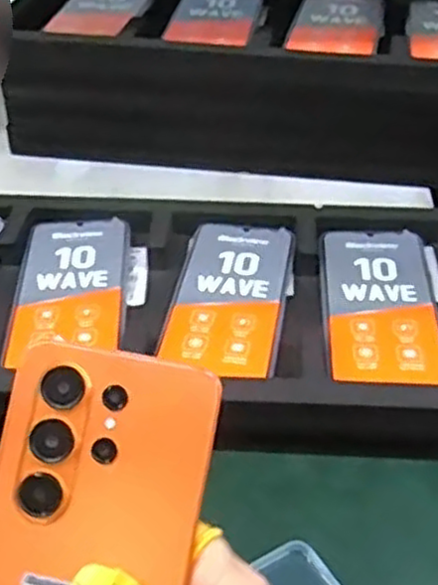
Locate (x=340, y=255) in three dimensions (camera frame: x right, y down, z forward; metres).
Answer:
(0.092, -0.027, 0.554)

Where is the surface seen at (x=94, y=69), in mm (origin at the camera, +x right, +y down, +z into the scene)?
(-109, -195, 653)

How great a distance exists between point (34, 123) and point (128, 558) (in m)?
0.541

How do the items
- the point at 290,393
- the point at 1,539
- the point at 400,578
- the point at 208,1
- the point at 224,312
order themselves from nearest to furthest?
the point at 1,539
the point at 400,578
the point at 290,393
the point at 224,312
the point at 208,1

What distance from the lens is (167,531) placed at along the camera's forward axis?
26.1 centimetres

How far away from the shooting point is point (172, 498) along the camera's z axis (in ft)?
0.862

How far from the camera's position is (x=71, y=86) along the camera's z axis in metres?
0.672

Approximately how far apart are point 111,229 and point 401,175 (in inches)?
11.30

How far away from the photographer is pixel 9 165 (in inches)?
28.50

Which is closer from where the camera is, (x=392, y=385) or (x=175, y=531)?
(x=175, y=531)

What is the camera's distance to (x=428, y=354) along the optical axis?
0.474 m

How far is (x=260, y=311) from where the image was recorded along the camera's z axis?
0.509 m

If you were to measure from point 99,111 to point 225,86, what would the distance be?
124 mm

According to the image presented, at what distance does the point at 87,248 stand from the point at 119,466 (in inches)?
12.75

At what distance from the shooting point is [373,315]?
50.4 centimetres

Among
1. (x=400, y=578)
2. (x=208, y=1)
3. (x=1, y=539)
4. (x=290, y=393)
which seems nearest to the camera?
(x=1, y=539)

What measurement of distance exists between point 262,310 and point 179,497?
0.850 ft

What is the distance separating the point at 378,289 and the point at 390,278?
16 millimetres

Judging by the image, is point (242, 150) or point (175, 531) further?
point (242, 150)

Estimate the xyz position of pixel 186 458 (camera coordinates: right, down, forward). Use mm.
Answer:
(-12, 62, 266)

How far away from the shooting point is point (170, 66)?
642 millimetres

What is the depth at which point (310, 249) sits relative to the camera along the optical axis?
1.845ft

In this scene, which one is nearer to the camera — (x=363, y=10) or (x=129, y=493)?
(x=129, y=493)
